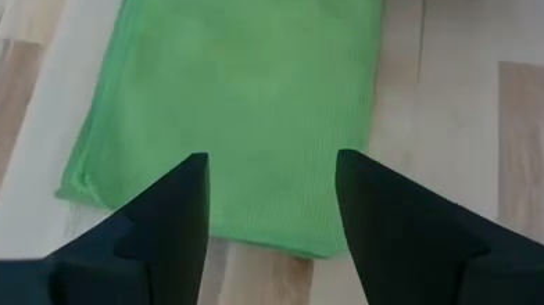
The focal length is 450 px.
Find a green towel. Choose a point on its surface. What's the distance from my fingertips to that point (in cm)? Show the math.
Where the fingertips would meet: pixel (270, 172), depth ≈ 11.0 cm
Green towel: pixel (235, 79), depth ≈ 25.0 cm
Forward = object depth − fingertip depth = 25.0 − 11.0 = 14.0 cm
Right of the fingertips ≈ -0.7 cm
Down from the fingertips ≈ -2.7 cm
Distance = √(forward² + right² + down²) = √(14.0² + (-0.7)² + (-2.7)²) = 14.3 cm
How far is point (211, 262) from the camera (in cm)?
22.7
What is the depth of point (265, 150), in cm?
23.9
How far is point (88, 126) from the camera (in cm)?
25.4
